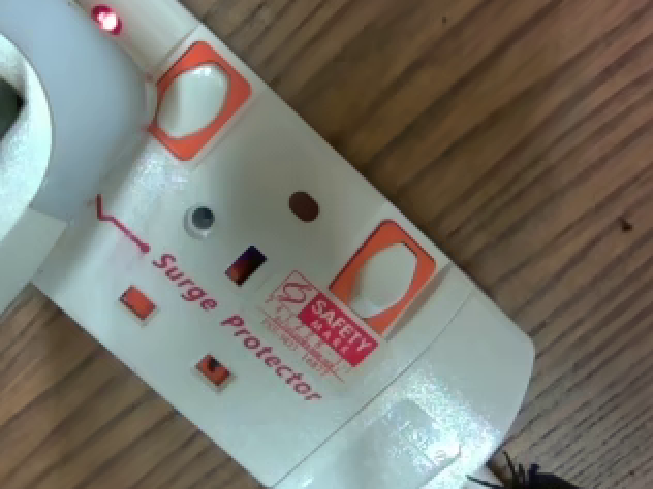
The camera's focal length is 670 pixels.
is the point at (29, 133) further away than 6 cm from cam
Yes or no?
yes
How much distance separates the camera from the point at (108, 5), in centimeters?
The point at (108, 5) sits about 13 cm away.
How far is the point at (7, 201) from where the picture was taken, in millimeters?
The camera is 98 mm from the point at (7, 201).
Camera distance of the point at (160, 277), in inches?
It's 5 in away.
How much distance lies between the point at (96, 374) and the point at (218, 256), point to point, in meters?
Roughly 0.06 m in a straight line.
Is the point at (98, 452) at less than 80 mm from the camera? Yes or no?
no
